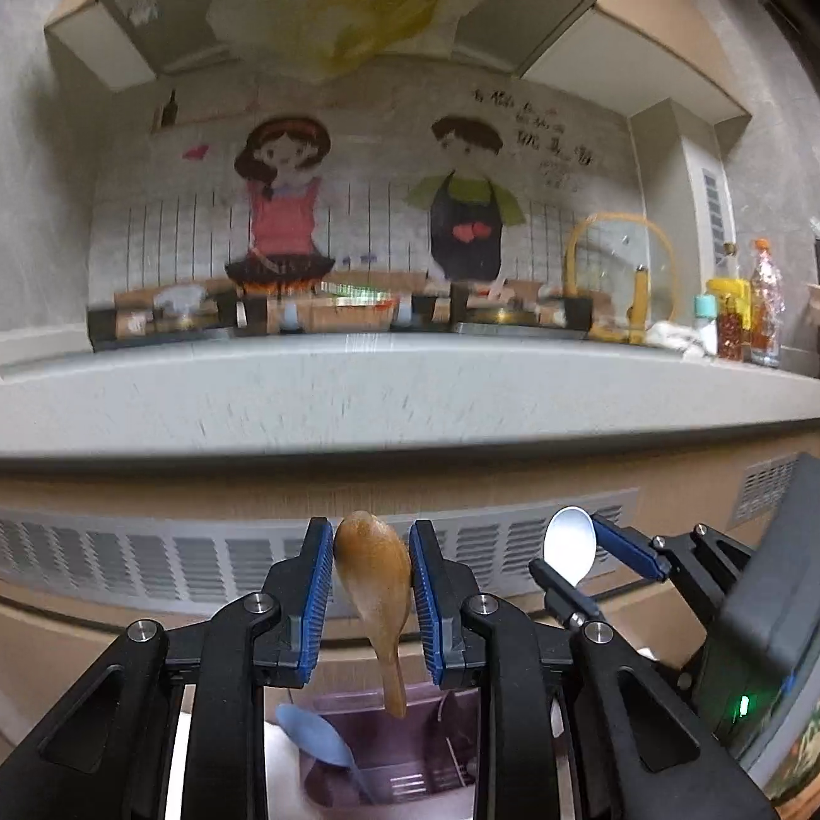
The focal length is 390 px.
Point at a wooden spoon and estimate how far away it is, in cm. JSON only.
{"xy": [374, 586], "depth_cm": 10.6}
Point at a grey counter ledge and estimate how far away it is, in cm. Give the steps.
Location: (355, 390)
Endpoints: (367, 335), (367, 453)
Size in the image = 453 - 335 = 118 px
Actual size: about 6.1 cm
Depth = focal length * actual size / size in the image = 390 * 6.1 / 118 = 20.2 cm
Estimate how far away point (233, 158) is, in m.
0.641
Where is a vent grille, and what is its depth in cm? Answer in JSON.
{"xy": [115, 555], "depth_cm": 22.7}
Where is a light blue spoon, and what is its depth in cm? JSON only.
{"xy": [315, 745], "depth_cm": 17.8}
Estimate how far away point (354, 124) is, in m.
0.645
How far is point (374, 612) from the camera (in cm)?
10.6
